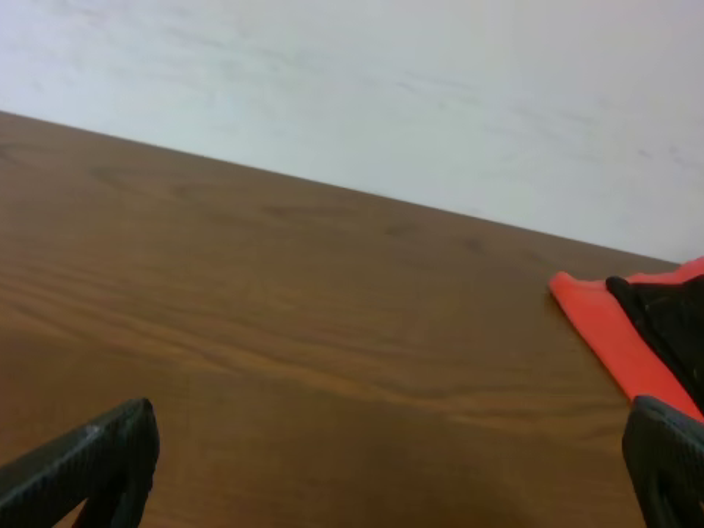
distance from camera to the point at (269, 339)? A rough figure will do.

About 353 mm.

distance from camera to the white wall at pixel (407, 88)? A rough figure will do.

About 548 mm.

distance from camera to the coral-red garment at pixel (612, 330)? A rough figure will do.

About 433 mm.

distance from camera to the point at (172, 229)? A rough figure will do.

About 458 mm.

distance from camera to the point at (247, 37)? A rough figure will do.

About 545 mm.

